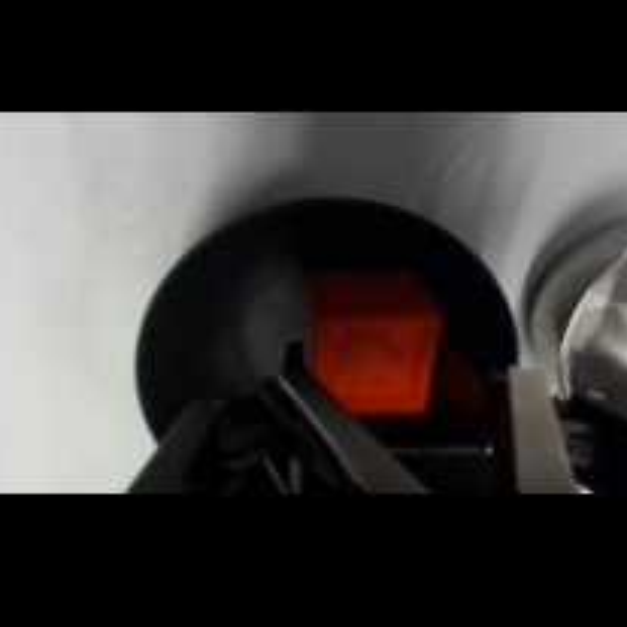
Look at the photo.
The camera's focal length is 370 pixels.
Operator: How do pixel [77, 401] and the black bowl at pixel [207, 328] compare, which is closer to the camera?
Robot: black bowl at pixel [207, 328]
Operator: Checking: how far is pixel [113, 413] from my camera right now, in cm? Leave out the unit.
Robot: 24.0
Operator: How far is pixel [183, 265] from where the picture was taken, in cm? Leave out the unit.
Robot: 14.5
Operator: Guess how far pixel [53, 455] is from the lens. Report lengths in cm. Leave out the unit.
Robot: 25.0
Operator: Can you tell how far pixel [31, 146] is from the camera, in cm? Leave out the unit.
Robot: 18.3
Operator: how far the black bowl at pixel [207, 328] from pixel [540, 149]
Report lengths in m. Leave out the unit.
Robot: 0.204
